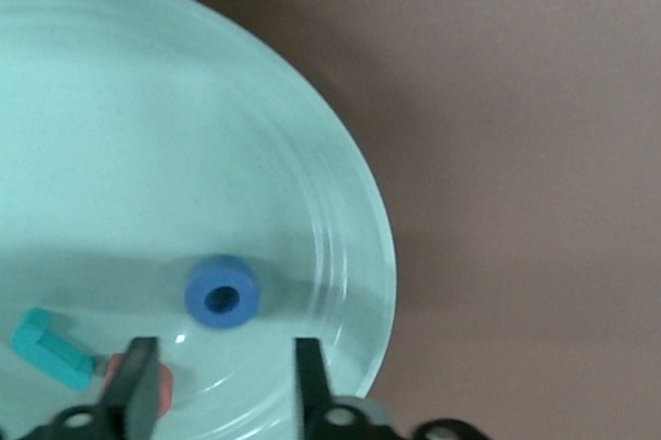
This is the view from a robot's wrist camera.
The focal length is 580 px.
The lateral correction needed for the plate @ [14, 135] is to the left.
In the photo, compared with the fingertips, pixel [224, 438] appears lower.
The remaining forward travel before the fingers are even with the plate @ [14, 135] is 0.016 m.
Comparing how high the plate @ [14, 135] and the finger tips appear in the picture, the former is higher.
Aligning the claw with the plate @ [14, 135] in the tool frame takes 0.064 m left and 0.065 m up.
